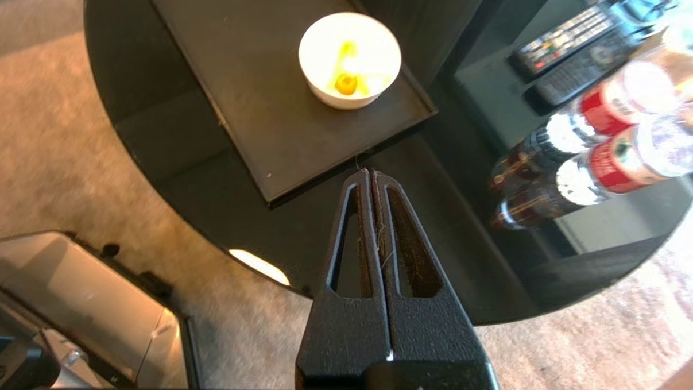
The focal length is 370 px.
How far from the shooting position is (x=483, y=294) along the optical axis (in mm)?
433

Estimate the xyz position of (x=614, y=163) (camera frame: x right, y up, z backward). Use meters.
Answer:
(0.291, 0.034, -0.400)

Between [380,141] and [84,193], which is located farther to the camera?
[84,193]

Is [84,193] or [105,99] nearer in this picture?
[105,99]

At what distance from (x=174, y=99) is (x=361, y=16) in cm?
25.4

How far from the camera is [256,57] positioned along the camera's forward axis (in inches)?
18.81

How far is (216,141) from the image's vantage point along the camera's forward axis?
17.48 inches

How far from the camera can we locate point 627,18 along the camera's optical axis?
590mm

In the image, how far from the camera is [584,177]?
441 millimetres

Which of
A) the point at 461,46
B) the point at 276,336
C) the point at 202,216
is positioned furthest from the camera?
the point at 276,336

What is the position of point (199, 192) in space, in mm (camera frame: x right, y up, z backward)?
(-170, 3, -422)

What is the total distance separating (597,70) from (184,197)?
1.959 ft

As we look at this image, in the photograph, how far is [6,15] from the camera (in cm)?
92.6

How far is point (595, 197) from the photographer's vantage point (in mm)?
443

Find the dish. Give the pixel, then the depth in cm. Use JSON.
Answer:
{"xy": [349, 59], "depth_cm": 48.4}

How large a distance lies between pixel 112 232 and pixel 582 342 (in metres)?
1.128

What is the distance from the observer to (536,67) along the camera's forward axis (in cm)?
52.9

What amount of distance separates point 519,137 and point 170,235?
28.53 inches
